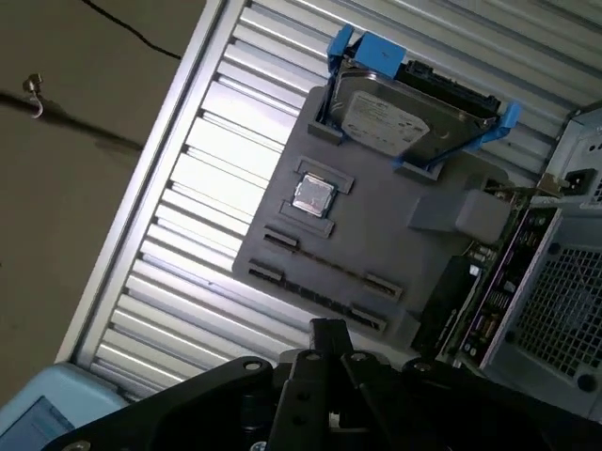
Input: Measure the straight-line distance from the ram @ column 319, row 297 to the spot at column 519, row 123.
A) 10.6 in
B) 17.7 in
Output: A
Input: Tell me if the spot at column 143, row 50 is farther away than the ram @ column 319, row 297.
A) Yes
B) No
Output: A
Input: Distance from the small square silver processor chip @ column 312, row 196 to the flat grey plastic fixture plate @ column 376, row 230?
A) 2.9 in
B) 4.8 in
C) 8.1 in
Output: A
Input: distance from camera to the flat grey plastic fixture plate @ column 376, row 230?
A) 14.6 in
B) 7.5 in
Output: A
Input: The small square silver processor chip @ column 312, row 196 or the spot at column 482, row 245, which one's closer?
A) the small square silver processor chip @ column 312, row 196
B) the spot at column 482, row 245
Output: B
Input: How far does the spot at column 143, row 50 sit from the spot at column 244, row 314?
A) 24.4 in
B) 42.6 in
Output: B
